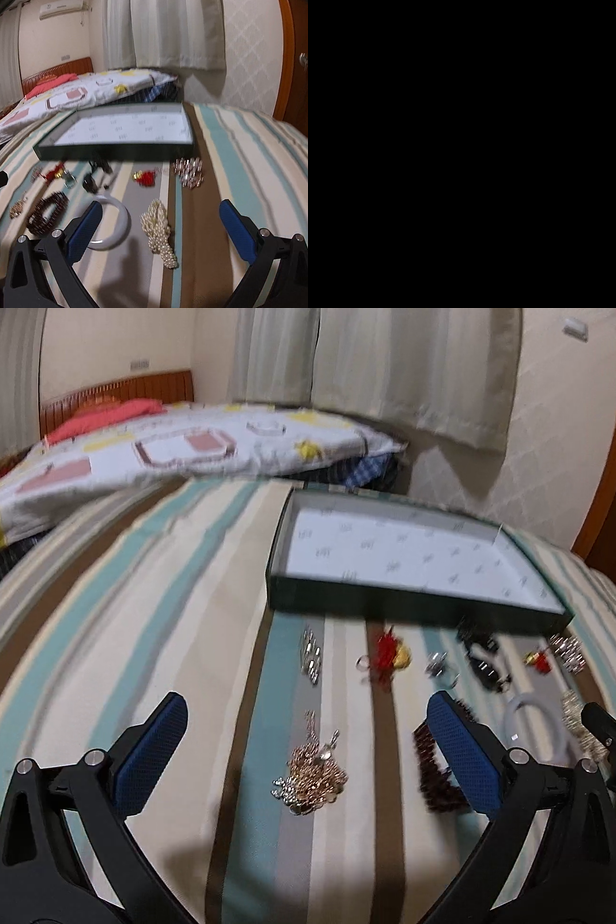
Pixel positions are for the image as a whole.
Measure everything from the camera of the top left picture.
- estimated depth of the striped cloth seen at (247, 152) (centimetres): 24.0
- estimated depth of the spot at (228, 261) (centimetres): 9.9
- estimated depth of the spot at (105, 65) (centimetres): 157.1
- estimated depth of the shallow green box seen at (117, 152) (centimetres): 22.6
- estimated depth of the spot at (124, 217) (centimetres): 15.4
